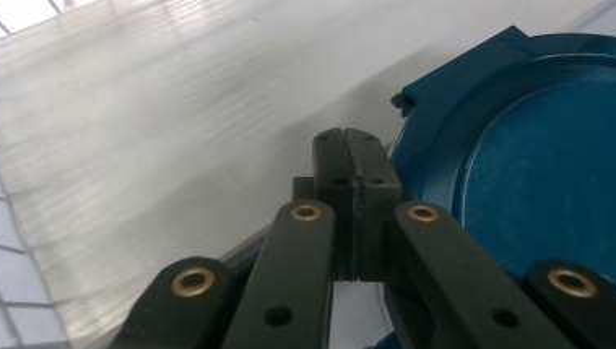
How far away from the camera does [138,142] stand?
0.156 meters

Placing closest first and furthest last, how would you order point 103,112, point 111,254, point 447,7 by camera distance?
point 111,254 → point 103,112 → point 447,7

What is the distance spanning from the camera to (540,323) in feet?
0.159

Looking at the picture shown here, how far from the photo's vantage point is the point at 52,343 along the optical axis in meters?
0.132

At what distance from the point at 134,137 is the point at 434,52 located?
0.494 feet

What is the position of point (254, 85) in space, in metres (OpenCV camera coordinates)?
(-0.025, -0.043, 0.168)

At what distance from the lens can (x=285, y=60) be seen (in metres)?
0.174

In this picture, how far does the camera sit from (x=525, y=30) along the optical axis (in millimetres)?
185

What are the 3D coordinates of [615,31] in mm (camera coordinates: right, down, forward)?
(182, -85, 200)

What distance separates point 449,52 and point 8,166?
0.685 ft

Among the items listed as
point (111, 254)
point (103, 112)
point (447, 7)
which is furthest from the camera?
point (447, 7)

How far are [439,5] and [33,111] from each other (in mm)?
209

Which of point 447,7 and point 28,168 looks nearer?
point 28,168

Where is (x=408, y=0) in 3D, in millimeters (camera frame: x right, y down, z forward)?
(56, -96, 191)

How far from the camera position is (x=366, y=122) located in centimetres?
16.2

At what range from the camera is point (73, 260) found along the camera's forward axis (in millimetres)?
136

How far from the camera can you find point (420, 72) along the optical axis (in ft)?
0.568

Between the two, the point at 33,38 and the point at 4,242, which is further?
the point at 33,38

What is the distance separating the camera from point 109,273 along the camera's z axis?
5.29 inches

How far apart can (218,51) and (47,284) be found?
0.401ft

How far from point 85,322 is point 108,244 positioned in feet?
0.091

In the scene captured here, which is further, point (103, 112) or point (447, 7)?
point (447, 7)

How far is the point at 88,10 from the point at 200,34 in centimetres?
6.2
